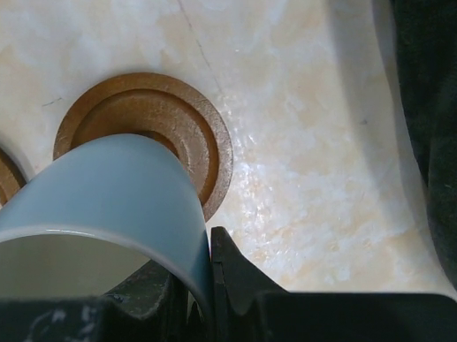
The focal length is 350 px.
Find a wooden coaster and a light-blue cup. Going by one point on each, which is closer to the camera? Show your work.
Wooden coaster: pixel (155, 106), depth ≈ 20.7 cm
Light-blue cup: pixel (114, 206), depth ≈ 10.2 cm
Compare the depths: 10.2 < 20.7
Answer: light-blue cup
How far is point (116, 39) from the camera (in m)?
0.203
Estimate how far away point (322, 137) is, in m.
0.243
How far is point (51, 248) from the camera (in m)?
0.142
